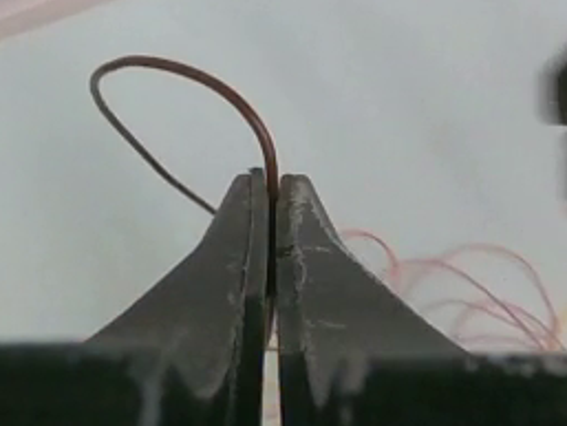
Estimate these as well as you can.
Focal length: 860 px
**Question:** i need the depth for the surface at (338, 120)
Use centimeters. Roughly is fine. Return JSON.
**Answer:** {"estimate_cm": 65}

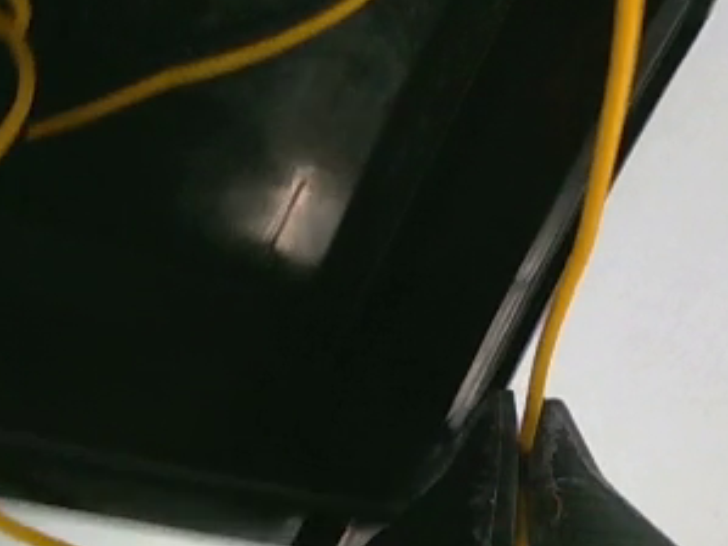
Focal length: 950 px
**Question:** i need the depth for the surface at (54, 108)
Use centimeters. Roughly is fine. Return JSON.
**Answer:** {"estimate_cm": 18}

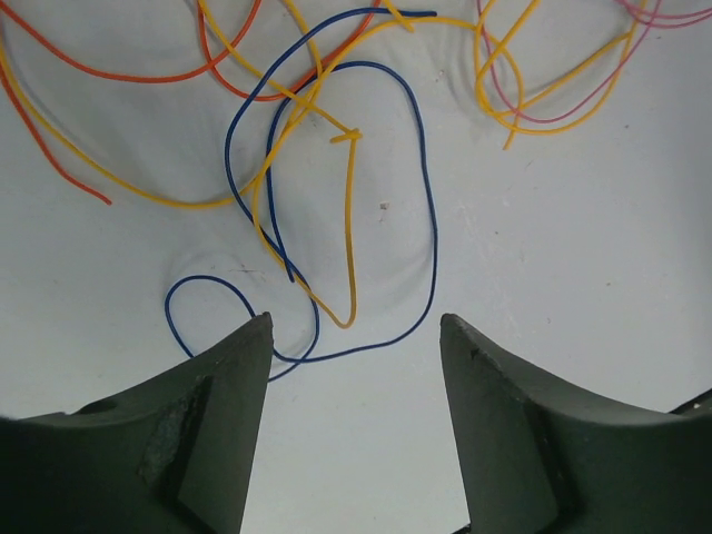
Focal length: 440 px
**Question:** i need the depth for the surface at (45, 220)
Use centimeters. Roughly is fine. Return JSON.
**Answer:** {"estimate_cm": 17}

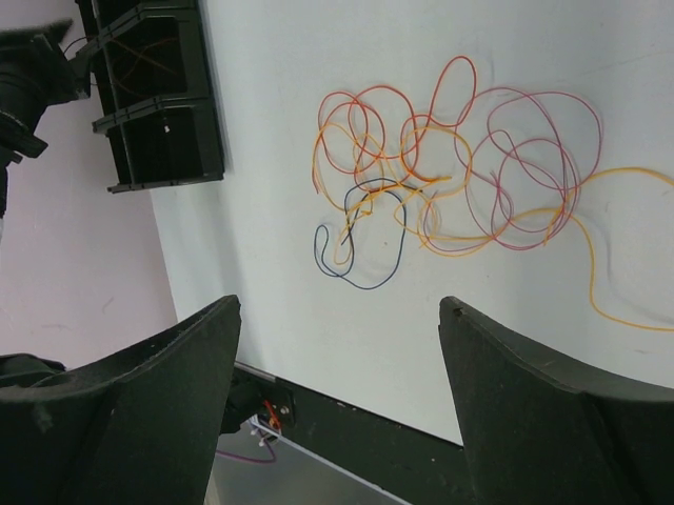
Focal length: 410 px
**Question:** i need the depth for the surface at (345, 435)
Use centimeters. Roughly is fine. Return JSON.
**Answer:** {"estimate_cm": 63}

